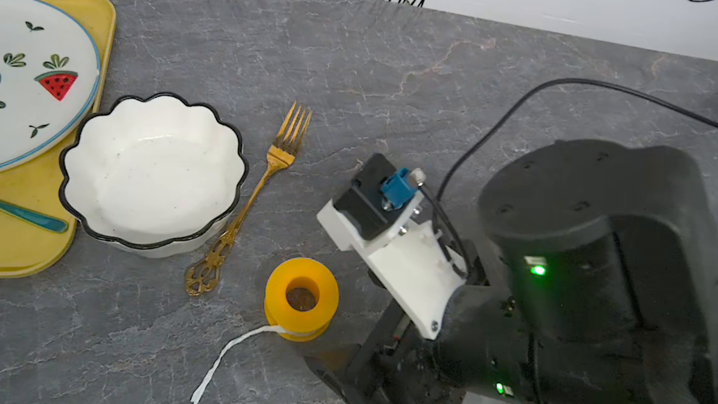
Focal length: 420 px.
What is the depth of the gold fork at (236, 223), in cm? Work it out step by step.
True size ≈ 21.6 cm
Endpoints: (191, 296), (308, 110)
Apparent size = sqrt((308 - 191)^2 + (296 - 110)^2) = 220 px
Depth = focal length * true size / apparent size = 420 * 21.6 / 220 = 41.2 cm
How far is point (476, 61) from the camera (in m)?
0.559
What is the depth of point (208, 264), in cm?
35.3
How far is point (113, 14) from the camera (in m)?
0.452
